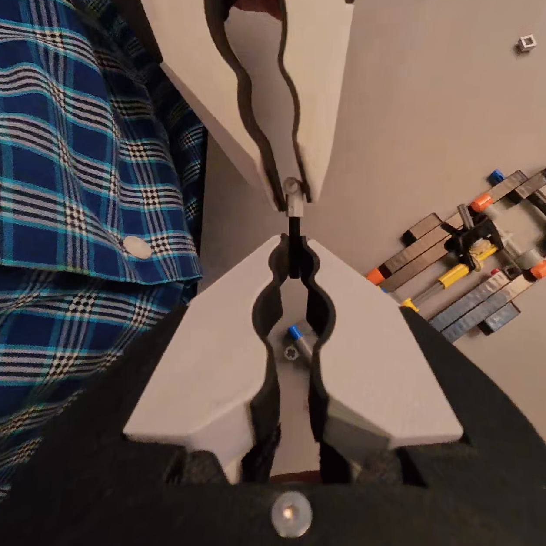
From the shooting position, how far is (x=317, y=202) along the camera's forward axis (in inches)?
8.54

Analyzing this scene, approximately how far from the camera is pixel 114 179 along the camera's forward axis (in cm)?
12.5

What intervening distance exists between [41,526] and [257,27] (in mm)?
280

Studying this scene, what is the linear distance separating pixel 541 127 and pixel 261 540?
26.5 cm

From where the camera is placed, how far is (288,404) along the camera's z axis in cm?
19.9

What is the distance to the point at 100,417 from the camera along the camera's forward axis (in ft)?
0.225

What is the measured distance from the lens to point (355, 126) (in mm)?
222

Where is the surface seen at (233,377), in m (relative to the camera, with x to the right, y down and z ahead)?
(-0.008, 0.022, 0.075)

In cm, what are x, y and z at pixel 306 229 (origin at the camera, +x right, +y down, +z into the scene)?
(2.2, -2.7, 21.5)

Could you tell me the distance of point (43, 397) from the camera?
0.116 meters

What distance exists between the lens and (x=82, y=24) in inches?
4.84

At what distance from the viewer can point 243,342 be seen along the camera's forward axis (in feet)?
0.274

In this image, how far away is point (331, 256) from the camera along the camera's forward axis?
11.5cm

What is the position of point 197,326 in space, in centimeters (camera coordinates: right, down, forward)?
(-1.8, 1.3, 8.9)
